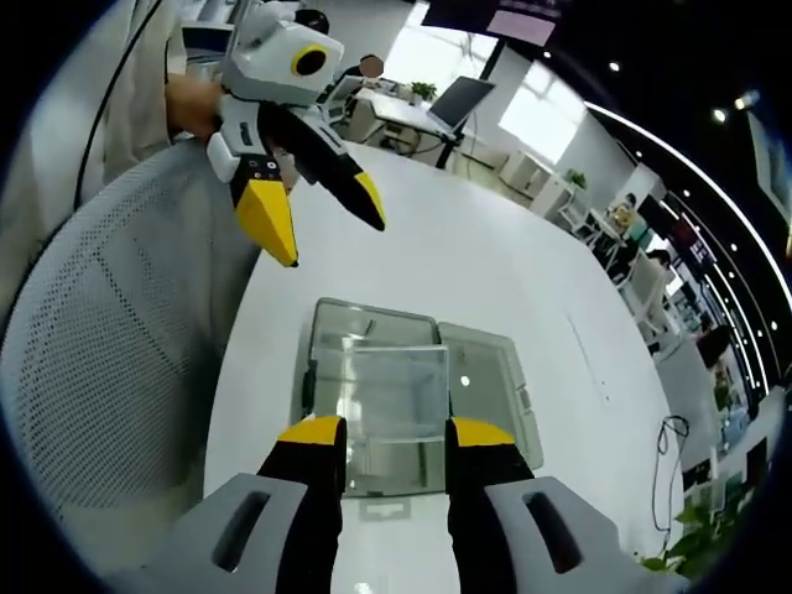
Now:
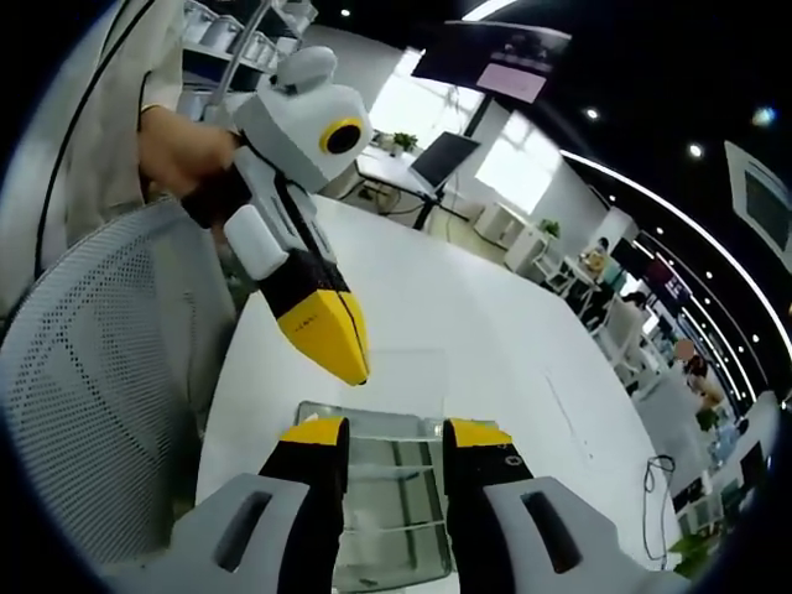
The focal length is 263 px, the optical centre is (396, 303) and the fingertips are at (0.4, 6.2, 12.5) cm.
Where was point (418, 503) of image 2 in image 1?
[431, 411]
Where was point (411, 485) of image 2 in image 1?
[425, 391]
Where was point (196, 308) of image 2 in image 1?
[220, 234]
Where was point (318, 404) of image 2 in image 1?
[335, 302]
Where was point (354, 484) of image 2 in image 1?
[368, 387]
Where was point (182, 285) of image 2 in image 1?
[207, 213]
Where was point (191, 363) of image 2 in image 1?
[216, 280]
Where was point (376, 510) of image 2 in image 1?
[389, 416]
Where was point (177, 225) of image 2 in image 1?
[199, 162]
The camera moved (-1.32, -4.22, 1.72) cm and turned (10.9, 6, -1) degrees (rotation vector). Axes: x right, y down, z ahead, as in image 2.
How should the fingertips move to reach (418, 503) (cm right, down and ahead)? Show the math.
Match in image 1: (431, 411)
Lens distortion: too large to triangulate
Estimated depth ≈ 18.5 cm
Right of the camera ≈ 2.0 cm
Down from the camera ≈ 18.0 cm
From the fingertips = (right, down, depth) − fingertips = (2.0, 18.0, 18.5) − (0.4, 6.2, 12.5) = (1.6, 11.8, 6.0) cm
Between the fingers? no
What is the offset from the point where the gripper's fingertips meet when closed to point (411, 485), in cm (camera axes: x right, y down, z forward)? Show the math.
Match in image 1: (425, 391)
Lens distortion: too large to triangulate
Estimated depth ≈ 20.2 cm
Right of the camera ≈ 1.4 cm
Down from the camera ≈ 17.1 cm
From the fingertips = (right, down, depth) − fingertips = (1.4, 17.1, 20.2) − (0.4, 6.2, 12.5) = (1.0, 10.9, 7.7) cm
Between the fingers? no
